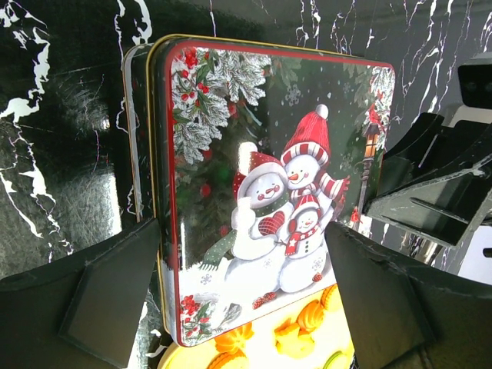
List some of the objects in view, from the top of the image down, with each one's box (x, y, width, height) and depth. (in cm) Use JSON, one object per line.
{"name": "orange cookie", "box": [297, 300, 27, 33], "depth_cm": 34.9}
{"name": "orange cookie", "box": [214, 322, 40, 32], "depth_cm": 28.0}

